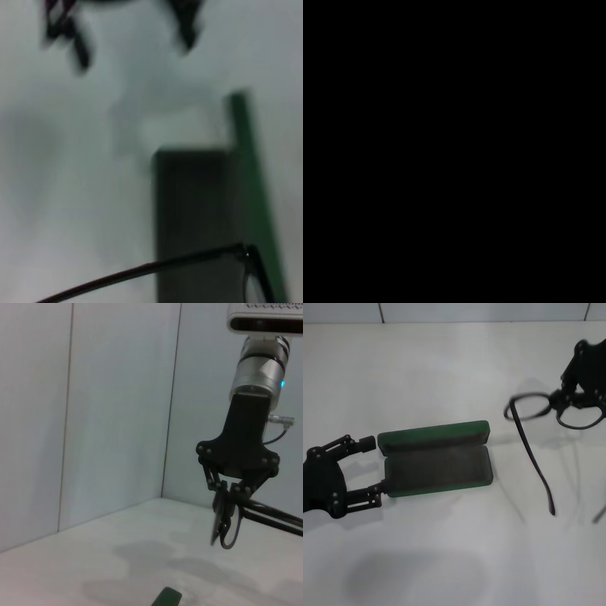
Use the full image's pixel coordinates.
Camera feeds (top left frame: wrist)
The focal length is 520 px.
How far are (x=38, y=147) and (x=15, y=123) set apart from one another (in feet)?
0.102

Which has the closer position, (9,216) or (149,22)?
(9,216)

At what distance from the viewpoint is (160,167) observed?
0.405 meters

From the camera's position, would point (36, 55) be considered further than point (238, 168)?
Yes

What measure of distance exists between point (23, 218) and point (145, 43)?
0.208 metres

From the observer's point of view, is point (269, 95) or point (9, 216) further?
point (269, 95)

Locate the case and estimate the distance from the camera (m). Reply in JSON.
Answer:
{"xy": [202, 245], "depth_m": 0.361}

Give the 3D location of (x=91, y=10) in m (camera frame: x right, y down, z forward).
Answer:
(-0.059, -0.139, 0.514)

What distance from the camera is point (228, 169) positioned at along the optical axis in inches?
15.88

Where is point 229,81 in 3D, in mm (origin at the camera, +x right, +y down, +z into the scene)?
(71, -64, 470)

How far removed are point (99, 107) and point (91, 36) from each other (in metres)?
0.088

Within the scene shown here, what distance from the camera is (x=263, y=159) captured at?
1.379ft

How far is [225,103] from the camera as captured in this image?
17.90 inches

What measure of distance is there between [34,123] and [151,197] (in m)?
0.118

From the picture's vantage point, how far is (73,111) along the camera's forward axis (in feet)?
1.439

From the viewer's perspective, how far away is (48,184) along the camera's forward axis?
0.396m

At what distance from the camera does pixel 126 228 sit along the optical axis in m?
0.377

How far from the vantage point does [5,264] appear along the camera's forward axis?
14.07 inches
